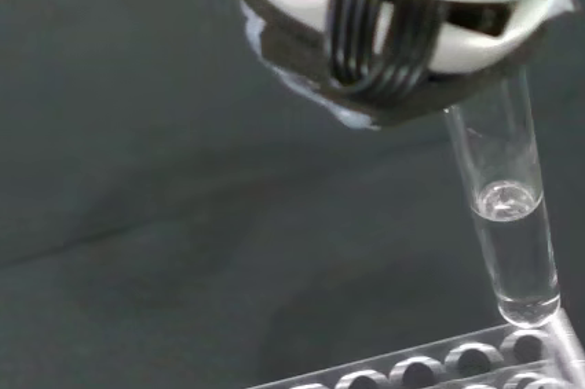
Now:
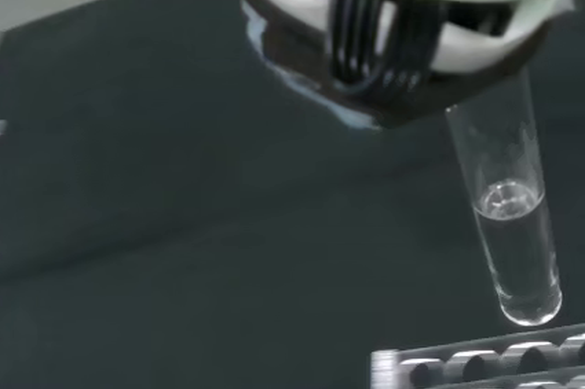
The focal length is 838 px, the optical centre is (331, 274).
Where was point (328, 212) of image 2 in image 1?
out of view
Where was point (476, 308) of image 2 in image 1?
[138, 384]
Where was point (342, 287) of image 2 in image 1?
[5, 372]
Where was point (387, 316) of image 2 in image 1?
out of view
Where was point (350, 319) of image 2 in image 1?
out of view
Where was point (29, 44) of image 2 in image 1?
out of view
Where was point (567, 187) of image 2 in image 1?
[232, 256]
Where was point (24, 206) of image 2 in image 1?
out of view
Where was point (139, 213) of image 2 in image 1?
out of view
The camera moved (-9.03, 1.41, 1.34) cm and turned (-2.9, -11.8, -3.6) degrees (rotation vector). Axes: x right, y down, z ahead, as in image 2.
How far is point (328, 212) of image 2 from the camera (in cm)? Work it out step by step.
In image 1: out of view, so can't triangulate
Estimated depth ≈ 53.3 cm
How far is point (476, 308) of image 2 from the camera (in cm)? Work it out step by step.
In image 1: (138, 384)
Lens distortion: small
Corrected for the turn = (138, 384) rotated by (2.9, 11.8, 3.6) degrees = (309, 332)
Disparity in x = 309 - 476 = -167 px
Pixels from centre = 309 - 331 = -22 px
Depth = (focal length * move right - pixels from centre * move ahead) / disparity = (838 * (-9.03) - (-22) * 1.34) / (-167) = (-7567.14 - (-29.48)) / (-167) = -7537.66 / (-167) = 45.1 cm
